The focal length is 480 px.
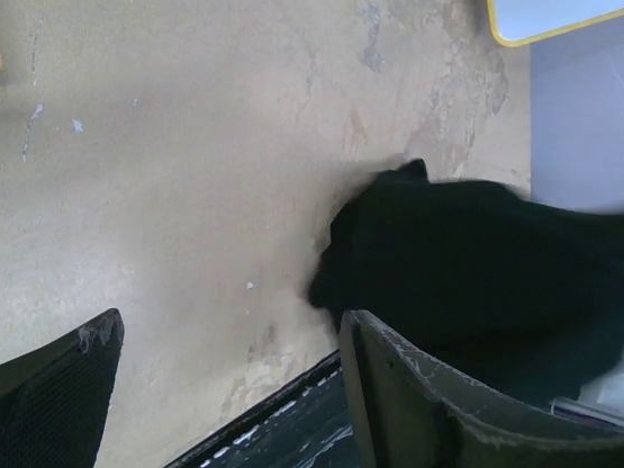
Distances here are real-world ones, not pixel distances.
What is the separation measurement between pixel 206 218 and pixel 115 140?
0.081 metres

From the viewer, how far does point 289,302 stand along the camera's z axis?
0.390 metres

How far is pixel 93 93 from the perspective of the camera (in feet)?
0.846

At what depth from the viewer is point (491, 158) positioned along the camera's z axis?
627 millimetres

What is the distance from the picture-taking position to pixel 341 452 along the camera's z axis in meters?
0.449

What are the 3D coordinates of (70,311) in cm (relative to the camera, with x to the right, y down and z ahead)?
(-13.7, 4.4, 26.1)

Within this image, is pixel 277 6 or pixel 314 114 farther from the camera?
pixel 314 114

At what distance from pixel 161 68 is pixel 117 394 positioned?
0.202 meters

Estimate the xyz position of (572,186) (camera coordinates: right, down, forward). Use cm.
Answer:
(37.0, -6.8, 72.5)

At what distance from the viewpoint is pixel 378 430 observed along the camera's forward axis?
12.2 centimetres

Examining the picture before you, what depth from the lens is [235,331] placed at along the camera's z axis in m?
0.353

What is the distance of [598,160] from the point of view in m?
0.693

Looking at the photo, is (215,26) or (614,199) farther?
(614,199)

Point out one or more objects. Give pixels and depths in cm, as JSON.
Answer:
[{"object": "black underwear", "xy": [480, 280], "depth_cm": 27.1}]

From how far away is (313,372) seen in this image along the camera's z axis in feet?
1.390

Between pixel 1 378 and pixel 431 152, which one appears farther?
pixel 431 152

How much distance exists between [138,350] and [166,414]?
54 mm
